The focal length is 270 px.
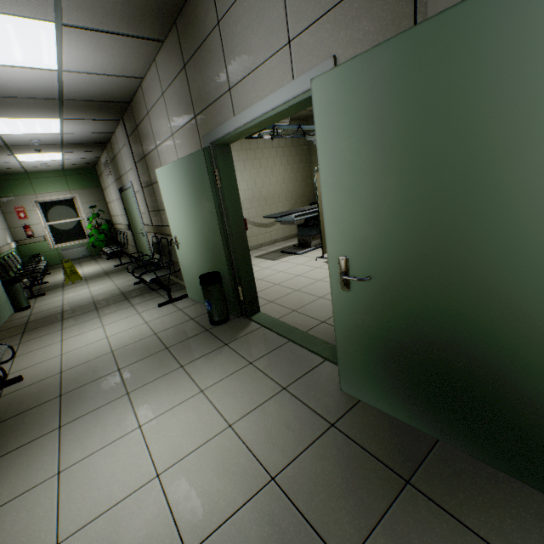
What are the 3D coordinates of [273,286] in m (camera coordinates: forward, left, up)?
(4.49, -0.02, -0.25)

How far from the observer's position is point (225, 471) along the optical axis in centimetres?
160

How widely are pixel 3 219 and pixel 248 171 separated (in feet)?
26.6

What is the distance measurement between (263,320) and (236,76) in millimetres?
2475

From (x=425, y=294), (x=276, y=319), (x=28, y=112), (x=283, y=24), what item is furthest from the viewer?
(x=28, y=112)

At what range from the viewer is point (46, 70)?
10.8ft

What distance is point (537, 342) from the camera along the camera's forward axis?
42.9 inches

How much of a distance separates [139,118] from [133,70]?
1.04 m

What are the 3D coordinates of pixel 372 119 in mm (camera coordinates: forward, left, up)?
(1286, -476, 721)

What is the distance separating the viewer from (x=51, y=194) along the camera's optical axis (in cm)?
953

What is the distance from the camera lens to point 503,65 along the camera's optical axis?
93 centimetres

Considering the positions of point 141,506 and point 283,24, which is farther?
point 283,24

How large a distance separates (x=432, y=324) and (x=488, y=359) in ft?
0.86

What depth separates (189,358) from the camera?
9.27 feet

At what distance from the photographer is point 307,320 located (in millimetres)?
3225

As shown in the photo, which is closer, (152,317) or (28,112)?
(152,317)

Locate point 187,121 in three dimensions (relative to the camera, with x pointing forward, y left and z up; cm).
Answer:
(324, 101, 179)

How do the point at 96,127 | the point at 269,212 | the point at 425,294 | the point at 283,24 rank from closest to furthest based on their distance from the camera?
1. the point at 425,294
2. the point at 283,24
3. the point at 96,127
4. the point at 269,212

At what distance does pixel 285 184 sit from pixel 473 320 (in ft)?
24.0

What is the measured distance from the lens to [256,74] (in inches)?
82.8

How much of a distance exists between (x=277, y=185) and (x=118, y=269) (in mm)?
5175

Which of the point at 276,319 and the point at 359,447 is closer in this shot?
the point at 359,447

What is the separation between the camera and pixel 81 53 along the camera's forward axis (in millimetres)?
3041
